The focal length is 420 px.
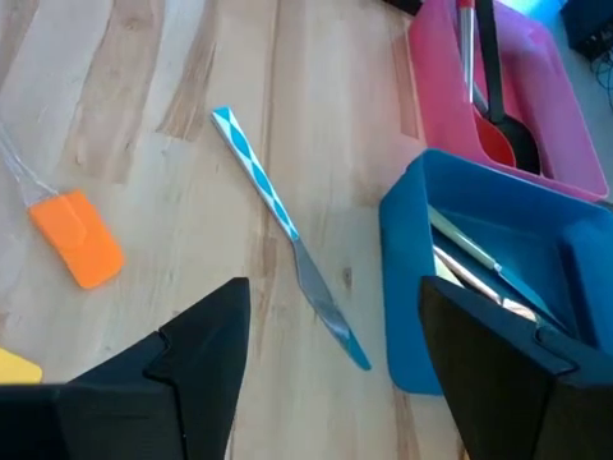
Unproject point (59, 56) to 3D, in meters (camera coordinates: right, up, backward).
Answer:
(-0.177, 0.124, -0.294)

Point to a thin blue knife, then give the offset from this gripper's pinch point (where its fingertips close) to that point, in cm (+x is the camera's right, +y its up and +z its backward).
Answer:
[266, 189], offset (-4.1, 4.9, -21.1)

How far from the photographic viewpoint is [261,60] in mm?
381

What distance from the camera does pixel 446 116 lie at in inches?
16.21

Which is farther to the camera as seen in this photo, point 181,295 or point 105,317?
point 181,295

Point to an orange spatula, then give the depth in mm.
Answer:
(77, 239), 246 mm

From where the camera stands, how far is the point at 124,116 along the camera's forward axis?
29.8 cm

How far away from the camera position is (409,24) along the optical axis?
1.696ft

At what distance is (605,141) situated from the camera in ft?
8.365

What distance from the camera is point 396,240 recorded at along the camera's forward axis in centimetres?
33.2

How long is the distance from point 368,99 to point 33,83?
29.1cm

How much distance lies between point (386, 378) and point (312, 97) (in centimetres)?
25.4

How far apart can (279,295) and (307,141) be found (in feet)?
0.472

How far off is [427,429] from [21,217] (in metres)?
0.307

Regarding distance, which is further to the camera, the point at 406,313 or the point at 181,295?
the point at 406,313

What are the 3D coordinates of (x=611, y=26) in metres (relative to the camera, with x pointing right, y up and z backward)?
(2.044, 1.367, -2.767)

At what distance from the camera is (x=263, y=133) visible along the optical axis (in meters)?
0.348

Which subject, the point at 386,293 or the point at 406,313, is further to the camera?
the point at 386,293

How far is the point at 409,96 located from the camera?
457 mm
